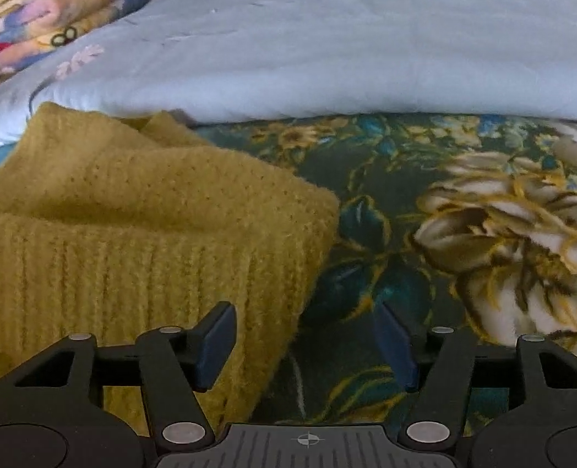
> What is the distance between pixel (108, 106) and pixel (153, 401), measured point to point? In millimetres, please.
483
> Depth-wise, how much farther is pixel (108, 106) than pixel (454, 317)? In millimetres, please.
254
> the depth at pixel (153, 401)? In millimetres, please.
67
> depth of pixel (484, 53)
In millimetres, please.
358
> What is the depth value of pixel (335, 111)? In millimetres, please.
392
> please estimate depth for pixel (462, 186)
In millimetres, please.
289
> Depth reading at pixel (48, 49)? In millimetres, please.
922
